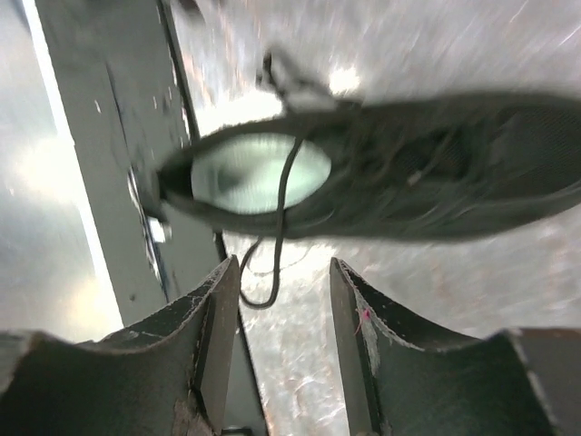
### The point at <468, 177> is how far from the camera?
It's about 18.8 cm away.

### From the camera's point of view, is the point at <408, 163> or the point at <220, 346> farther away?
The point at <408, 163> is more distant.

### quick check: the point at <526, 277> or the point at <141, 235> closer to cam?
Closer: the point at <526, 277>

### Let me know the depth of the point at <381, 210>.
About 19.1 cm.

